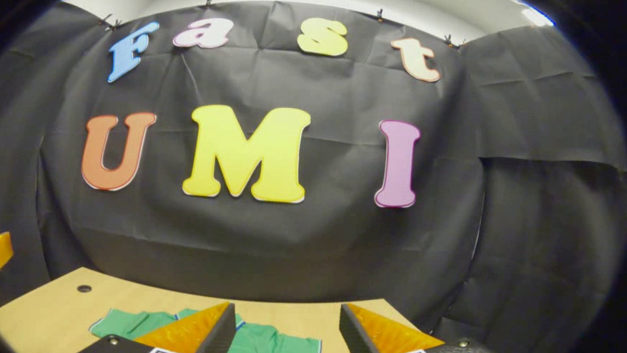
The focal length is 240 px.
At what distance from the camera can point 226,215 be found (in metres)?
0.595

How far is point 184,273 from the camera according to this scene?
0.548m

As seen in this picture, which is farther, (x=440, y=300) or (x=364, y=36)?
(x=364, y=36)

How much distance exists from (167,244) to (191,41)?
859 mm

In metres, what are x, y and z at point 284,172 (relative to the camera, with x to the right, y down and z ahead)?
(-0.081, -0.012, 0.648)

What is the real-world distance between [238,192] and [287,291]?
37.2cm

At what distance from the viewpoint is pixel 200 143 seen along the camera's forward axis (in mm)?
610

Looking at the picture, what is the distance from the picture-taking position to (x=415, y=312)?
2.191 ft

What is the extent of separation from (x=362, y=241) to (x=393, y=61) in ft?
2.724

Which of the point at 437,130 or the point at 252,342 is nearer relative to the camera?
the point at 252,342

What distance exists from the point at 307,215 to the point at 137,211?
1.710 feet

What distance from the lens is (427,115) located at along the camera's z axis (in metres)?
0.787

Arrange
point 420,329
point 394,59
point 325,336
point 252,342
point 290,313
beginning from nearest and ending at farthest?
1. point 252,342
2. point 325,336
3. point 290,313
4. point 420,329
5. point 394,59

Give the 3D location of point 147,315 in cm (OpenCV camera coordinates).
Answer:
(-41.2, 38.4, 35.6)

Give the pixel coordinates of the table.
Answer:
[59,313]

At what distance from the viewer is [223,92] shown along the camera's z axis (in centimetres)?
65.6

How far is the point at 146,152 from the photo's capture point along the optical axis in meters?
0.569

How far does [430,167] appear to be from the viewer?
0.748 meters
